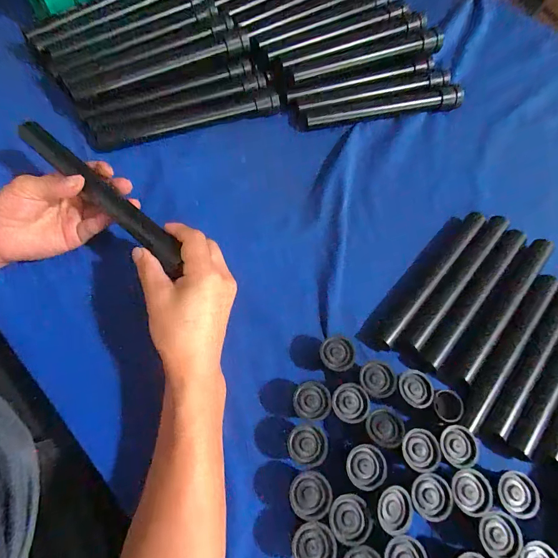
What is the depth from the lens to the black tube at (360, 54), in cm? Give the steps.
Opposite edges: (292, 70), (443, 35)
True size parallel to the image plane ≈ 23.3 cm
Apparent size = √((443 - 292)² + (70 - 35)²) = 155 px
Focal length ≈ 350 px
Distance = focal length · true size / apparent size = 350 · 23.3 / 155 = 52.6 cm
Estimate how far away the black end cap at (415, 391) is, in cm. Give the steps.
Opposite edges: (416, 370), (416, 408)
True size parallel to the image plane ≈ 3.7 cm
Apparent size = 408 - 370 = 38 px
Distance = focal length · true size / apparent size = 350 · 3.7 / 38 = 34.1 cm
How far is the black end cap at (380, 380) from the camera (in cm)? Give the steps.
Opposite edges: (377, 361), (377, 399)
True size parallel to the image plane ≈ 3.7 cm
Apparent size = 399 - 361 = 38 px
Distance = focal length · true size / apparent size = 350 · 3.7 / 38 = 34.1 cm
